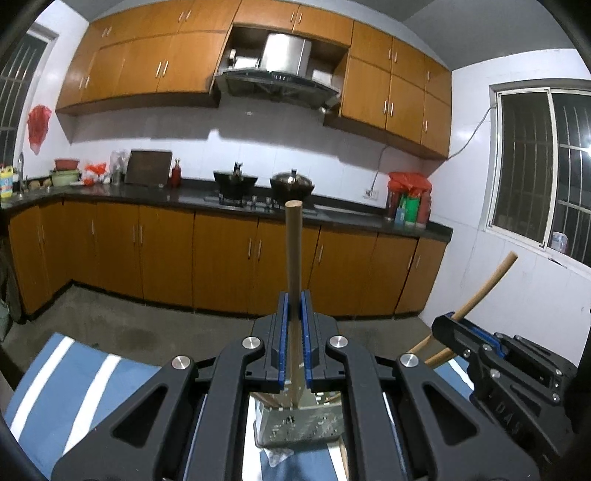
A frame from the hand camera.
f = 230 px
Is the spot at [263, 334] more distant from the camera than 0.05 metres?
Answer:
yep
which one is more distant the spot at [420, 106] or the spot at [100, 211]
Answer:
spot at [420, 106]
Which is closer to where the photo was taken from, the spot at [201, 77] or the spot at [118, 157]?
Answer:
spot at [201, 77]
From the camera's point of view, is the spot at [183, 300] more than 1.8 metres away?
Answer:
nope
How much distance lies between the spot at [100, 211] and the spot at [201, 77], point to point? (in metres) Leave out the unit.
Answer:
1.14
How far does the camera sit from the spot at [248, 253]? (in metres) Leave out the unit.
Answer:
1.38
